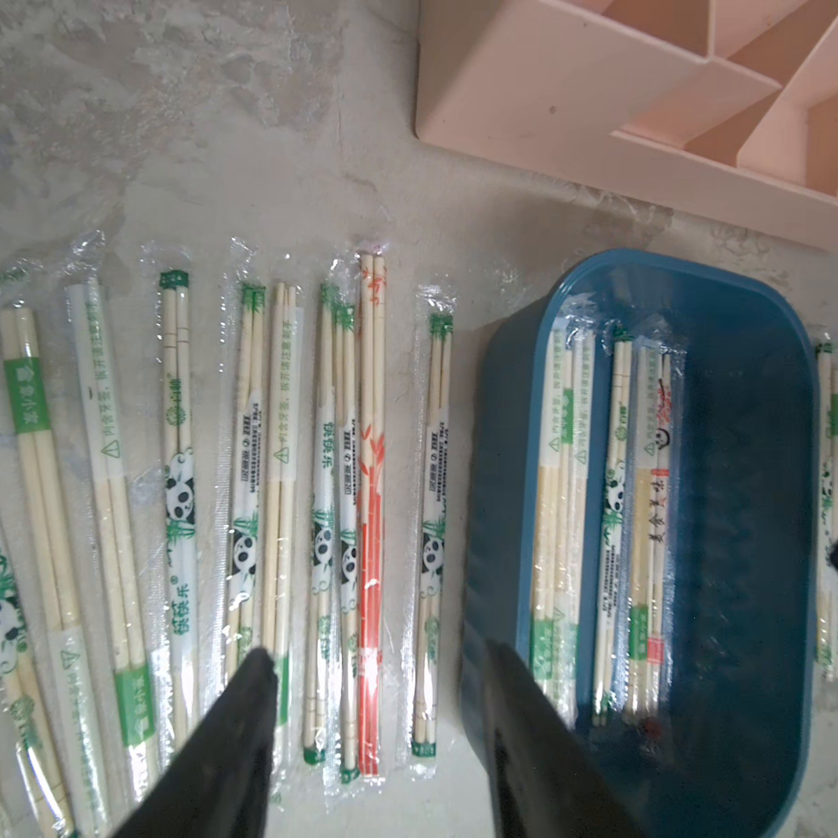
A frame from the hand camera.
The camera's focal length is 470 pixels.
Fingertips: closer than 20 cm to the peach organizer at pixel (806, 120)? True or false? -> false
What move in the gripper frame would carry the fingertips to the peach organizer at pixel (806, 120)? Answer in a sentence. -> The fingertips will meet the peach organizer at pixel (806, 120) after a gripper-frame move of 9.6 in to the right, 4.1 in up and 9.8 in forward.
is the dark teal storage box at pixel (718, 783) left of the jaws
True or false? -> false
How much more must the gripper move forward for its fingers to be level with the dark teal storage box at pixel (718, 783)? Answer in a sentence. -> The remaining forward travel before the fingers are even with the dark teal storage box at pixel (718, 783) is 2.6 in.
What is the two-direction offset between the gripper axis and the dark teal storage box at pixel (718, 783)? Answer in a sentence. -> The in-plane displacement from the gripper axis to the dark teal storage box at pixel (718, 783) amounts to 6.5 in to the right and 6.8 in down.
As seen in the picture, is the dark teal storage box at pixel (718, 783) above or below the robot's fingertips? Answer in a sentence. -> The dark teal storage box at pixel (718, 783) appears below the robot's fingertips in the picture.
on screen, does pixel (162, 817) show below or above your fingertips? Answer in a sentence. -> Pixel (162, 817) appears below the fingertips in the picture.
